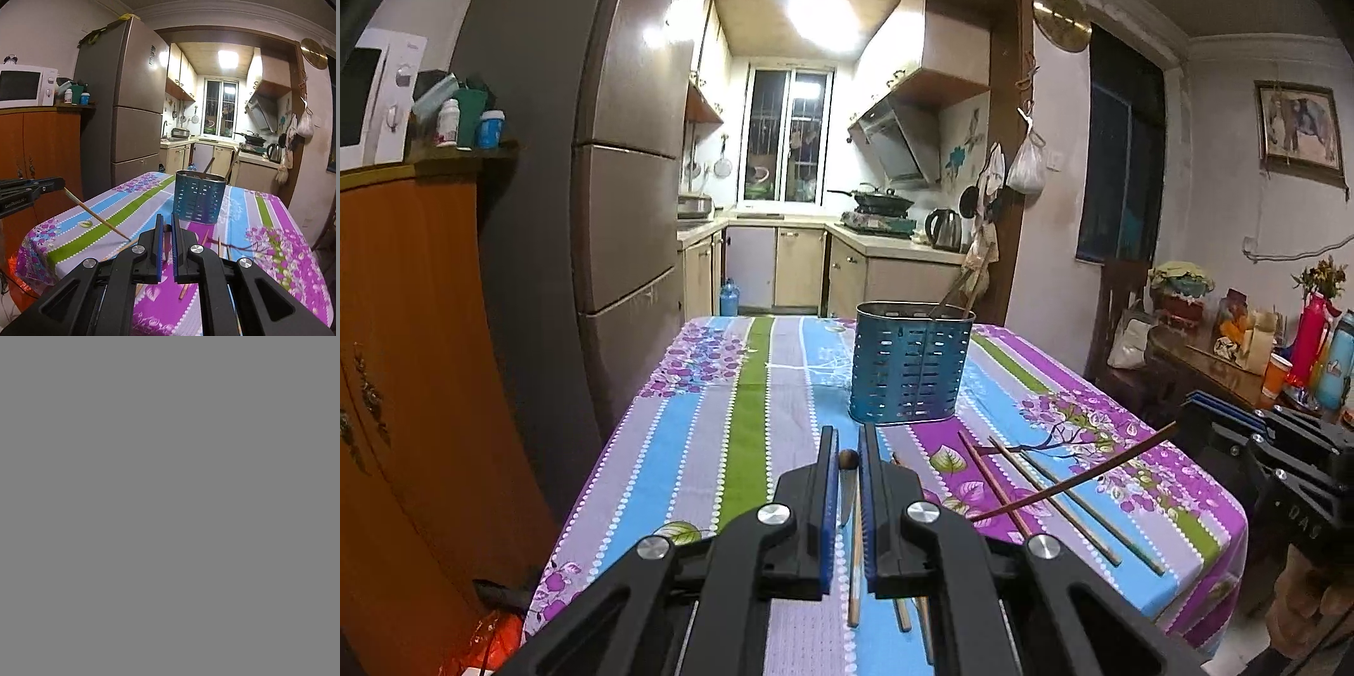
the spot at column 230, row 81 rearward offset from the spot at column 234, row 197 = 241.5 cm
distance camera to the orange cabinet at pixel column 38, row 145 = 65.0 cm
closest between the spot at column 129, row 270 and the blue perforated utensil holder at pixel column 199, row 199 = the spot at column 129, row 270
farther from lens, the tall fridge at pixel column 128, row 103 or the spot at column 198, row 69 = the spot at column 198, row 69
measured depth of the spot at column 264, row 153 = 180.1 cm
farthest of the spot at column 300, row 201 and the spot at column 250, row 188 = the spot at column 250, row 188
